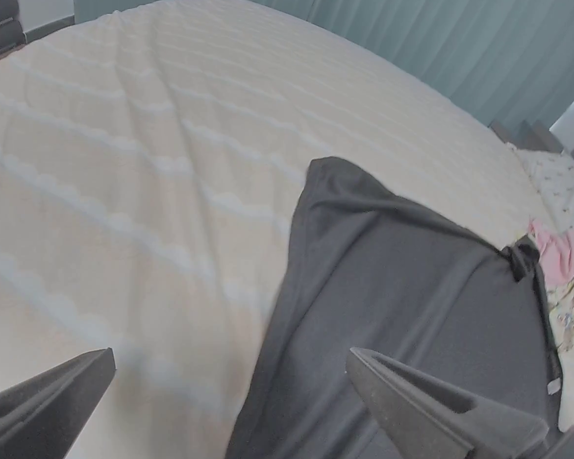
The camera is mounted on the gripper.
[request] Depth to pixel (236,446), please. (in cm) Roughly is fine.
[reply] 12 centimetres
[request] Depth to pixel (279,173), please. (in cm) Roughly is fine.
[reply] 27 centimetres
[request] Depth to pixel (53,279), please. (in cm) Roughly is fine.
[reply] 13 centimetres
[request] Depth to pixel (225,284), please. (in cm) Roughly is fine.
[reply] 18 centimetres
